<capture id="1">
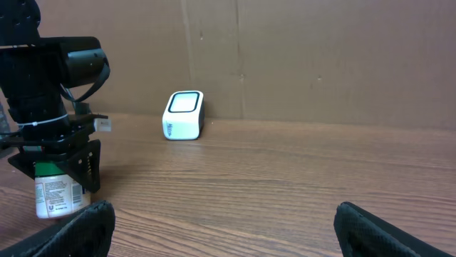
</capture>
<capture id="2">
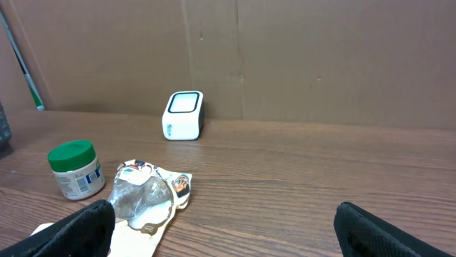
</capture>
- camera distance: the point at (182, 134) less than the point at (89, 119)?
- Yes.
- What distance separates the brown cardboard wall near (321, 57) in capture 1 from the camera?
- 54.2 centimeters.
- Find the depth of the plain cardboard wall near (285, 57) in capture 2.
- 56.5 centimeters.
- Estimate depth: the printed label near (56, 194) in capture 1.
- 31.4 centimeters.
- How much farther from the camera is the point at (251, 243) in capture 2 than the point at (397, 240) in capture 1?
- 23.4 centimeters.
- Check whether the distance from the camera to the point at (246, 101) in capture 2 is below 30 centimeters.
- No.
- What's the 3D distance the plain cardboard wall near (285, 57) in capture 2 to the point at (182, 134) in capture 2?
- 31.3 centimeters.
